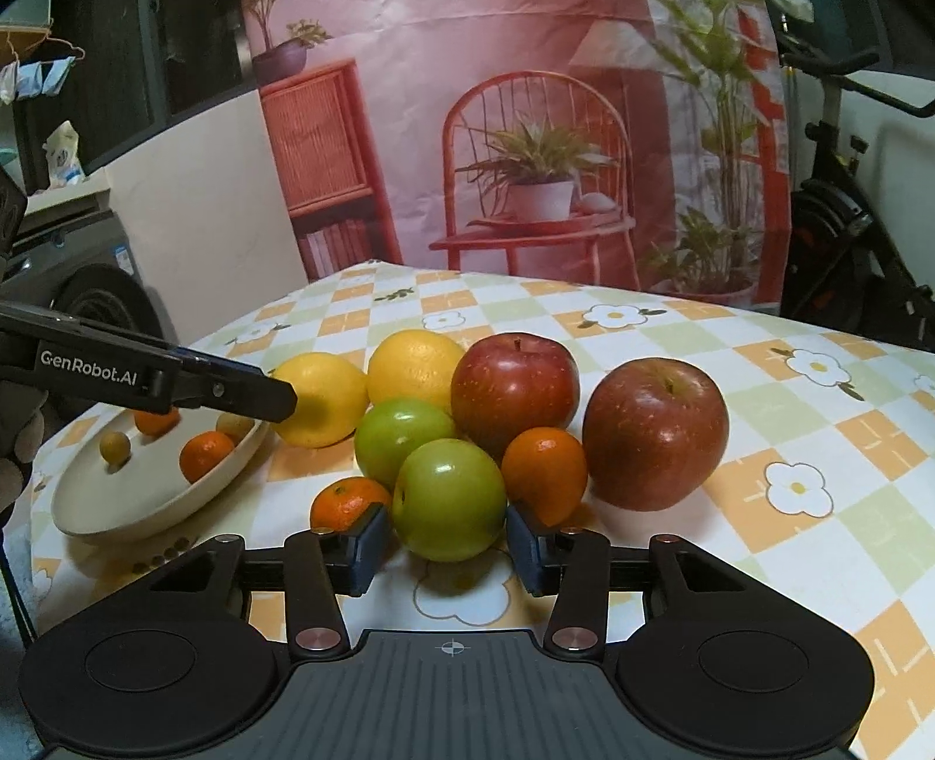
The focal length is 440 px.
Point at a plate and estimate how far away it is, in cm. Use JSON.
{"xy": [134, 502], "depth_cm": 23.6}
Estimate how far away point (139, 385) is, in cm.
11.3
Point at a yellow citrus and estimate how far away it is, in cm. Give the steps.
Pixel: (329, 386)
Endpoints: (318, 352), (323, 446)
Apparent size = sqrt((323 - 318)^2 + (446 - 352)^2) = 94 px
True size: about 5.5 cm
Depth = focal length * true size / apparent size = 440 * 5.5 / 94 = 25.7 cm
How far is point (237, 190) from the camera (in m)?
1.020
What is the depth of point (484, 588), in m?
0.160
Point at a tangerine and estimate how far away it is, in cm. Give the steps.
Pixel: (543, 465)
Endpoints: (508, 446), (582, 496)
Apparent size = sqrt((582 - 508)^2 + (496 - 446)^2) = 89 px
True size: about 3.6 cm
Depth = focal length * true size / apparent size = 440 * 3.6 / 89 = 17.8 cm
